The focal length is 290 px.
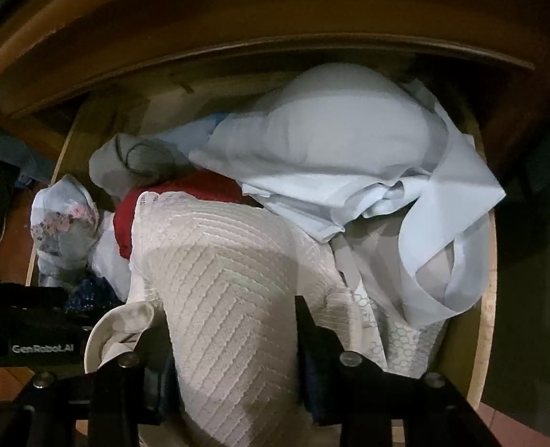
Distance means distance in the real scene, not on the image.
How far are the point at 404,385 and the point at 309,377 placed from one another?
0.030 meters

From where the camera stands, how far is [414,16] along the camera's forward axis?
0.082m

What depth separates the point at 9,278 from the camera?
66.2 cm

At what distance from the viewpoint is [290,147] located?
0.539 ft

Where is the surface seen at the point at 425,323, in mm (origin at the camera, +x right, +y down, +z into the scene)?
(89, 56, 148)

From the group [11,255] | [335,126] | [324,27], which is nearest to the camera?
[324,27]

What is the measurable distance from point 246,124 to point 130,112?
0.681ft

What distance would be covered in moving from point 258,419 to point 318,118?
149 millimetres

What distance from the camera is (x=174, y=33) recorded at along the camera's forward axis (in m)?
0.106

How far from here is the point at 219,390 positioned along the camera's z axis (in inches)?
3.04

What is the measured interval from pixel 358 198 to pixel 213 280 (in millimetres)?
85

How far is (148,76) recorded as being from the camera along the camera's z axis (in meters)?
0.271

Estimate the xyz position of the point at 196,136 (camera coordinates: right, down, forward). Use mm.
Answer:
(-57, -65, 207)

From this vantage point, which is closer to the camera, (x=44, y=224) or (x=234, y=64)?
(x=44, y=224)

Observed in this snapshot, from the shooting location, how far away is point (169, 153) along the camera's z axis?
0.677 feet

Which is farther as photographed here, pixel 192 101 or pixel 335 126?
pixel 192 101

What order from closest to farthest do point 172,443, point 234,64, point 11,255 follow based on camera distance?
point 172,443 → point 234,64 → point 11,255

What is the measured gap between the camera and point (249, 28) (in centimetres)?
10.4

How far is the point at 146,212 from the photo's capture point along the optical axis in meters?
0.121

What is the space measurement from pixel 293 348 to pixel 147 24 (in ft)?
0.471

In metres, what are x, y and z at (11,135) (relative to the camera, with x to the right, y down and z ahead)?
(-0.270, -0.096, 0.204)

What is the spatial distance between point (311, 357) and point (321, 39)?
0.121 m

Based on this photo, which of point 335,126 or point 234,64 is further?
point 234,64
